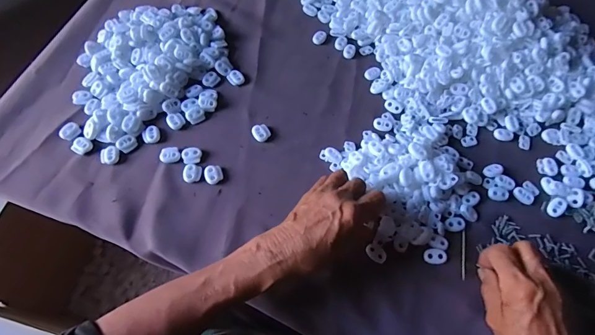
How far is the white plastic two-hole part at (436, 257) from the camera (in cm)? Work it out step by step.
Opposite edges: (423, 256), (447, 256)
Real span ~ 2.5 cm
Span in pixels = 447 - 423 = 24 px
Focal length ~ 360 px
Depth = focal length * real span / span in pixels = 360 * 2.5 / 24 = 37.5 cm
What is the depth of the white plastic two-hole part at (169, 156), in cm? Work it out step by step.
Opposite edges: (159, 155), (180, 155)
Real span ~ 2.5 cm
Span in pixels = 180 - 159 = 21 px
Depth = focal length * real span / span in pixels = 360 * 2.5 / 21 = 42.9 cm
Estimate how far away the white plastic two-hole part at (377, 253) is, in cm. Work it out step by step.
Opposite edges: (368, 244), (384, 261)
Real span ~ 2.4 cm
Span in pixels = sqrt((384 - 368)**2 + (261 - 244)**2) = 23 px
Depth = focal length * real span / span in pixels = 360 * 2.4 / 23 = 37.6 cm
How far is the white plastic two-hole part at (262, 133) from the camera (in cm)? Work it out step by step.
Opposite edges: (251, 132), (271, 132)
Real span ~ 2.4 cm
Span in pixels = 271 - 251 = 20 px
Depth = focal length * real span / span in pixels = 360 * 2.4 / 20 = 43.2 cm
